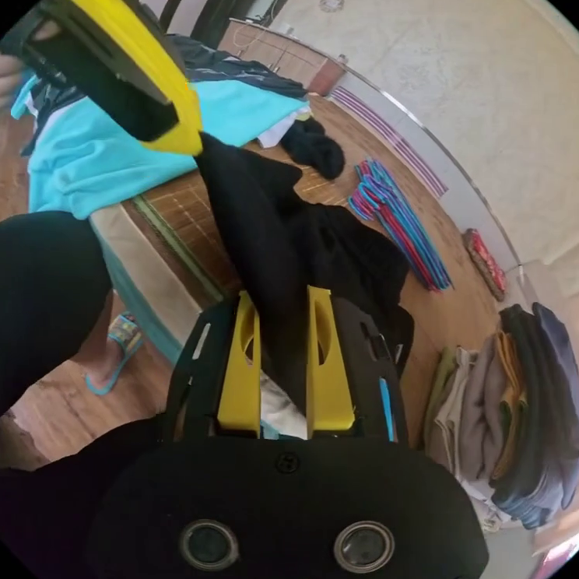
Could you work out the distance between the spot at pixel [472, 274] and the spot at pixel [342, 181], in millimetres?
1225 millimeters
How far is the spot at pixel [472, 274] from me, looking through this camera, in millimetres?
1142 millimeters
Distance of the spot at pixel [396, 147] from the lens, in millimetres?
1552 millimeters
In the actual world, the spot at pixel [377, 184] is how far from the spot at pixel [472, 356], in millimetres?
443 millimeters
What is the distance between the spot at pixel [149, 298] and the spot at pixel [396, 147], measured point to point, in millimetres?
2137 millimeters
I need the depth offset of the spot at pixel [377, 184] relative to the spot at pixel [472, 356], please. Report lengths in millimetres.
117 millimeters
